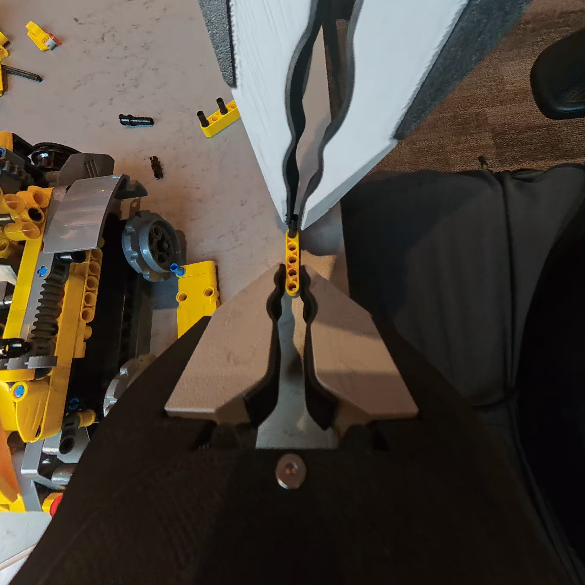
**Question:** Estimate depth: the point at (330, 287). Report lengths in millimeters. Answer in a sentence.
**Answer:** The point at (330, 287) lies at roughly 111 mm from the camera.

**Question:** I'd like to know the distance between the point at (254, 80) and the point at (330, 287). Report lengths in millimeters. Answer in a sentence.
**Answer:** distance from the point at (254, 80) to the point at (330, 287) is roughly 80 mm

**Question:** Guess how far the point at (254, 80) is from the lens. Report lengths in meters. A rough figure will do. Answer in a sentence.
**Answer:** Along the camera's viewing axis, the point at (254, 80) is 0.09 m out.

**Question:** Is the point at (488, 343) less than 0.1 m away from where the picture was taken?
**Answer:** No.

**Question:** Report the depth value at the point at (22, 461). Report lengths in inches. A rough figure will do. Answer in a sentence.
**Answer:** The point at (22, 461) is at a depth of 4 in.

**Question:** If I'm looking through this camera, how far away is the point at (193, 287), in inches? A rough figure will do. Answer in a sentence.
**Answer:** The point at (193, 287) appears at a camera distance of 6 in.

